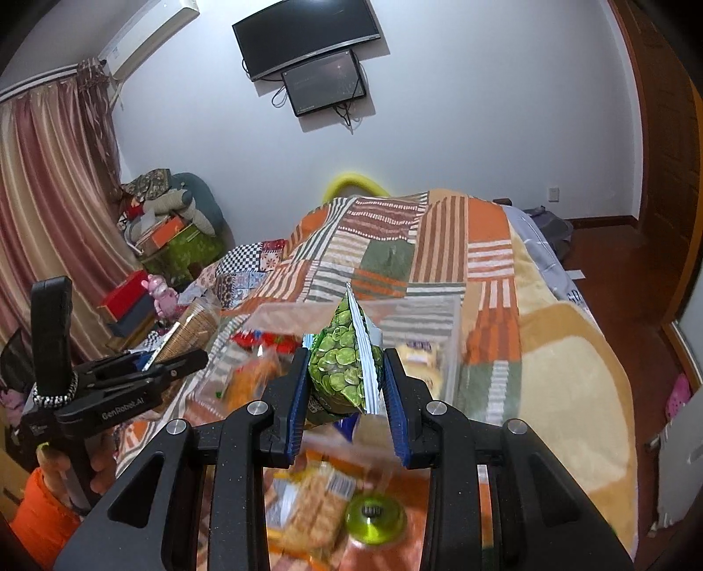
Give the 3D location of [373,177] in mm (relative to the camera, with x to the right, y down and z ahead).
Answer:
(167, -635, 1404)

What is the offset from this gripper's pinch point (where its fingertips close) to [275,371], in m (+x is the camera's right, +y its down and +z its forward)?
(-0.056, 0.027, 0.078)

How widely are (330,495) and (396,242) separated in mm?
526

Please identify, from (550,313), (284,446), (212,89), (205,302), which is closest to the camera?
(284,446)

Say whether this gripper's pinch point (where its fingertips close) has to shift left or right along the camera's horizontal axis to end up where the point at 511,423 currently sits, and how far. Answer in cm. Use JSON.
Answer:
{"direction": "right", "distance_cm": 5.1}

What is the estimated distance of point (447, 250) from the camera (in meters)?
0.557

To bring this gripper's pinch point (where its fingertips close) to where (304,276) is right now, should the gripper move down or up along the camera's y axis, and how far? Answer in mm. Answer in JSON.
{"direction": "up", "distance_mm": 69}

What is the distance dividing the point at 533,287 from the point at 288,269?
0.515 metres

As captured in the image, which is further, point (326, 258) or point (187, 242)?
point (187, 242)

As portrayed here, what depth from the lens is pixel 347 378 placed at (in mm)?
98

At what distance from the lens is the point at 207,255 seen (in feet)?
5.122

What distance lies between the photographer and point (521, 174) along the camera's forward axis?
3.946ft

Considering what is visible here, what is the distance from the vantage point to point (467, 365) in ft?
0.829

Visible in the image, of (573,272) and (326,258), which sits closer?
(326,258)

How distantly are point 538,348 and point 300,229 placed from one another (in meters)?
0.751

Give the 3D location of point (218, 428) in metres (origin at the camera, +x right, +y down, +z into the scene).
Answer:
(-0.039, 0.042, 0.070)

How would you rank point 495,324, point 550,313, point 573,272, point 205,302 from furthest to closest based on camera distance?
point 573,272 → point 495,324 → point 550,313 → point 205,302

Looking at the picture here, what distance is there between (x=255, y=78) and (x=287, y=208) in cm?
83.6

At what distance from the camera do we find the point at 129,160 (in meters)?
1.470

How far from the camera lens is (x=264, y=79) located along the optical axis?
1111mm

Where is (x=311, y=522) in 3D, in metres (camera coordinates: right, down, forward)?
(-0.023, 0.170, 0.145)

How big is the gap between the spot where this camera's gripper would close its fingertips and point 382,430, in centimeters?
8.1

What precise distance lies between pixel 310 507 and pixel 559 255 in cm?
148.5

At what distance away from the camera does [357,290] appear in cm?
55.0

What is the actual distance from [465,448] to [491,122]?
157.2 cm

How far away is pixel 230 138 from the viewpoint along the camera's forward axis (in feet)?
4.440

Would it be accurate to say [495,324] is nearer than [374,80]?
Yes
